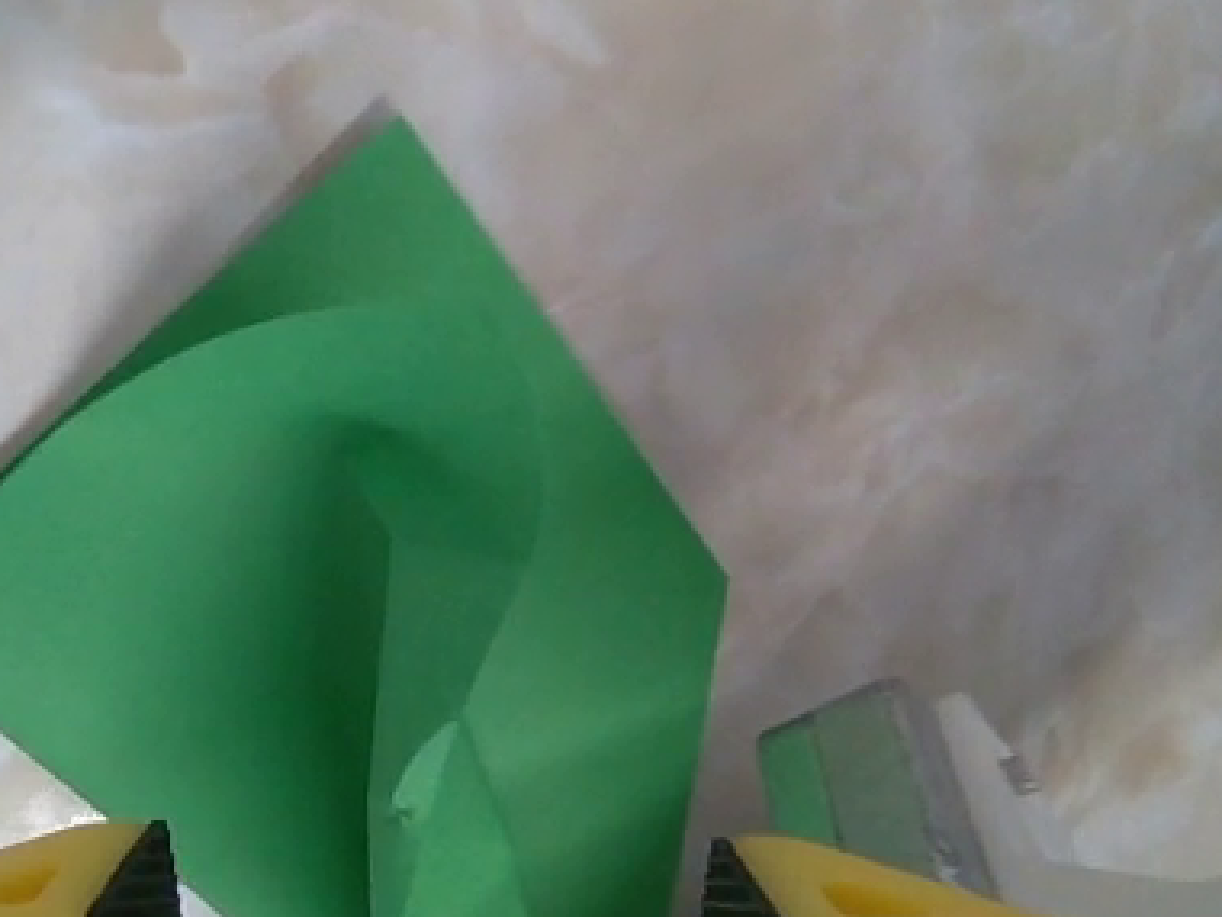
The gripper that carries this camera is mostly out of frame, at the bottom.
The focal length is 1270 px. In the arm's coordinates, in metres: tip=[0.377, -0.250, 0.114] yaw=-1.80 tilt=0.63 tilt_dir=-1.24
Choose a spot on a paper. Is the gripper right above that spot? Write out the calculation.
Paper: pixel (297, 580)
Spot straight below the gripper: (86, 605)
Error right in the picture ≈ 0.031 m
Error up in the picture ≈ 0.000 m
Picture right, in the arm's axes = (cos(yaw), sin(yaw)) = (cos(-1.80), sin(-1.80)) = (-0.227, -0.974)
Picture up, in the arm's axes = (-sin(yaw), cos(yaw)) = (0.974, -0.227)
Move = error right × picture right + error up × picture up = 0.031 × (-0.227, -0.974) + 0.000 × (0.974, -0.227) = (-0.007, -0.030) m
Target = tip + move = (0.377, -0.250) + (-0.007, -0.030) = (0.370, -0.280) m
Distance to move = √((-0.007)² + (-0.030)²) = 0.031 m
Lined up (within 0.02 m)? 0.031 ≥ 0.02, so no
